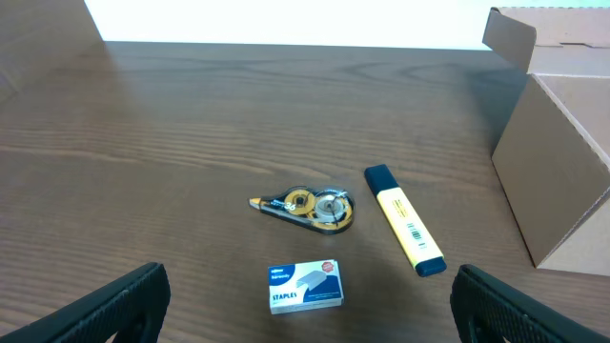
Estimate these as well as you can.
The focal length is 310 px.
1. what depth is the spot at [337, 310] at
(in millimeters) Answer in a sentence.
The spot at [337, 310] has a depth from the camera of 224 millimeters.
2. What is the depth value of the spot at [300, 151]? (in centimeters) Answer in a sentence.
The spot at [300, 151] sits 35.7 centimeters from the camera.
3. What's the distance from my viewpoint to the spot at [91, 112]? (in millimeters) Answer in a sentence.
The camera sees the spot at [91, 112] at a depth of 434 millimeters.
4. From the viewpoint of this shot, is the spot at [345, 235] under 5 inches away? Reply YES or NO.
NO.
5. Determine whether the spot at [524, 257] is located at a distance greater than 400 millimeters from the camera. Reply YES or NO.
NO.
